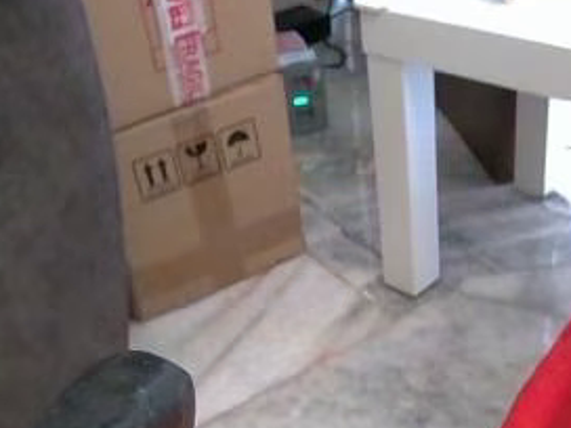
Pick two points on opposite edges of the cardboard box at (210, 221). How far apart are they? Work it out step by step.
Real span ≈ 21.6 cm
Opposite edges: (193, 105), (221, 286)
Span in pixels = √((221 − 193)² + (286 − 105)²) = 183 px
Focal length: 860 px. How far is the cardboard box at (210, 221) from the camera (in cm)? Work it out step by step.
Distance from the camera = focal length × real span / span in pixels = 860 × 21.6 / 183 = 101.5 cm
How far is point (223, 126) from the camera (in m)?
0.931
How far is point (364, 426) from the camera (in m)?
0.838
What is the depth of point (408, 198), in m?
0.900
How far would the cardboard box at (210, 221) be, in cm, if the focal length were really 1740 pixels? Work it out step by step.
Distance from the camera = focal length × real span / span in pixels = 1740 × 21.6 / 183 = 205.4 cm
